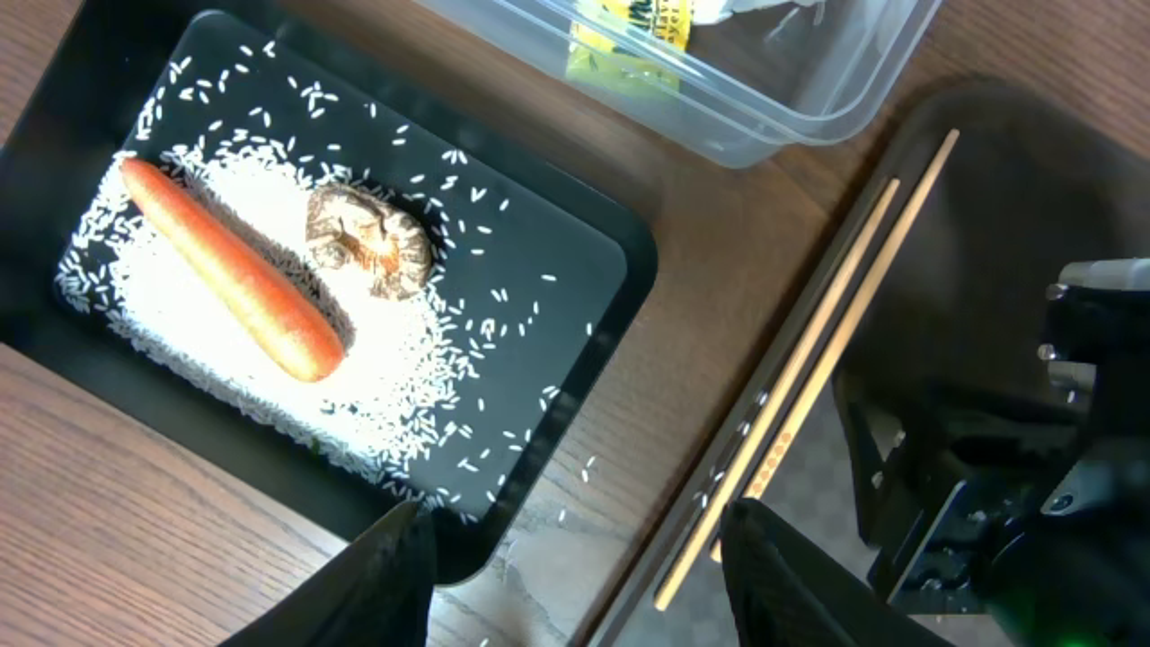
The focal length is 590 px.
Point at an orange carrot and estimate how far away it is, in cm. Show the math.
Pixel: (290, 329)
Endpoints: (123, 162), (331, 371)
Span in the image = sqrt((331 - 123)**2 + (371 - 162)**2) = 295 px
True span ~ 13.9 cm
Distance from the camera = focal length * true span / span in the image = 590 * 13.9 / 295 = 27.8 cm
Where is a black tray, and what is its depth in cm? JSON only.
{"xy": [121, 44], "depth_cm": 26.7}
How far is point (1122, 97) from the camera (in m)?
0.286
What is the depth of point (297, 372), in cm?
26.5
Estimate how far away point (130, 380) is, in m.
0.282
